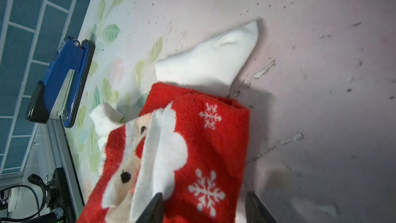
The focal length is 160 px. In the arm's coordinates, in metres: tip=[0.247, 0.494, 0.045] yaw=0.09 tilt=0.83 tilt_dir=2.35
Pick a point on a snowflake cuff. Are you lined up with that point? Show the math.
Snowflake cuff: at (207, 146)
Going straight down, the gripper lands at: (200, 198)
Offset right in the image: about 0.008 m
Offset up in the image: about 0.028 m
Image right, in the arm's axes = (cos(yaw), sin(yaw)) = (cos(0.09), sin(0.09)) = (0.996, 0.090)
Image up, in the arm's axes = (-sin(yaw), cos(yaw)) = (-0.090, 0.996)
Move = offset right * image right + offset up * image up = 0.008 * (0.996, 0.090) + 0.028 * (-0.090, 0.996) = (0.005, 0.029) m
Target = tip + move = (0.247, 0.494) + (0.005, 0.029) = (0.252, 0.523) m
Distance to move = sqrt(0.005^2 + 0.029^2) = 0.029 m
Lined up (within 0.02 m)? 0.029 >= 0.02, so no
